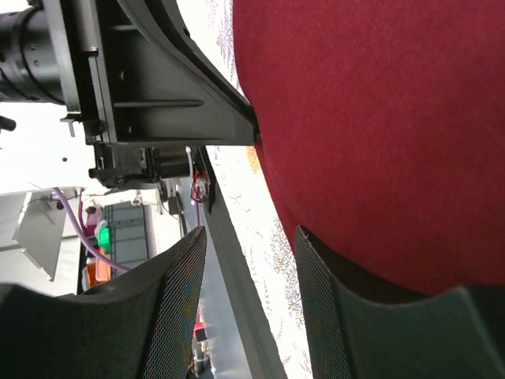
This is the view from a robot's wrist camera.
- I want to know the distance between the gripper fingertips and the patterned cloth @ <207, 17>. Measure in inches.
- Approximately 11 inches
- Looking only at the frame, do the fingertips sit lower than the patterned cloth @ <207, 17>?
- Yes
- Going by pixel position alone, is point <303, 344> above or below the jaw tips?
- Below
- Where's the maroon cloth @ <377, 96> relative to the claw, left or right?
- Right
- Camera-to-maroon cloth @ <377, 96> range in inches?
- Approximately 4 inches
